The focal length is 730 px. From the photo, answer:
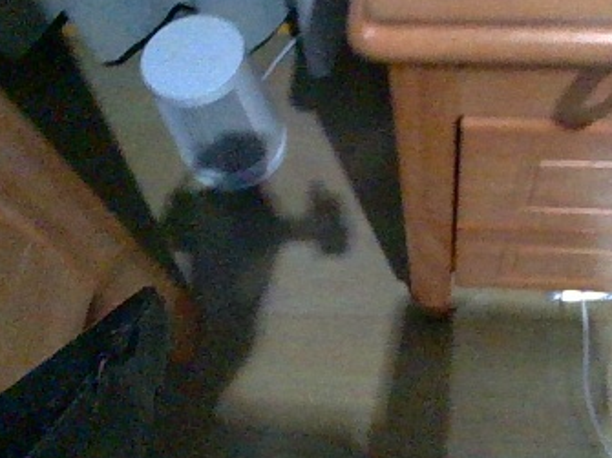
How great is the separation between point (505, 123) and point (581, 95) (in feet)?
0.157

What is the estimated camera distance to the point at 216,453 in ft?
2.502

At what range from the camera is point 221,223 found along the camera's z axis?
0.876m

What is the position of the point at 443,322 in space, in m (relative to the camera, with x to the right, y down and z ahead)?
(0.145, 0.098, 0.770)

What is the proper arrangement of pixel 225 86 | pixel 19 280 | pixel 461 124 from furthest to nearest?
pixel 225 86 > pixel 19 280 > pixel 461 124

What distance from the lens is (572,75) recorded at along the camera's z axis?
360 mm

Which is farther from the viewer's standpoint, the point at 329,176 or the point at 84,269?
the point at 329,176

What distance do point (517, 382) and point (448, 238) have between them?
247 mm

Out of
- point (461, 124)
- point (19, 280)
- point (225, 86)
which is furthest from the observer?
point (225, 86)

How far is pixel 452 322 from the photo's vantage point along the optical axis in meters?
0.768

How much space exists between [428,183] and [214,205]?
0.454m

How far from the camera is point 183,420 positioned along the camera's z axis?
78.2 cm

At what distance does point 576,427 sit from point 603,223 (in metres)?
0.280

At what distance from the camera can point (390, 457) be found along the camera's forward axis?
2.386 ft

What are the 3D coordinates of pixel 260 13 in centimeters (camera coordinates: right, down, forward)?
(-5.6, -26.8, 89.8)

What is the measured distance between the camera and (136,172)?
936 millimetres

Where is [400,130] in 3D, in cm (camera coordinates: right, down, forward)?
(5.7, -5.9, 42.7)

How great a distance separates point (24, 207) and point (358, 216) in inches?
16.53

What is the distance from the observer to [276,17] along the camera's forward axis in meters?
0.923

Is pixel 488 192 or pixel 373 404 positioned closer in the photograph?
pixel 488 192

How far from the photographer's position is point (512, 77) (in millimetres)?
369

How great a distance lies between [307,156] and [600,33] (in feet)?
1.937

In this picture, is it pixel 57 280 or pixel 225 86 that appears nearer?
pixel 57 280
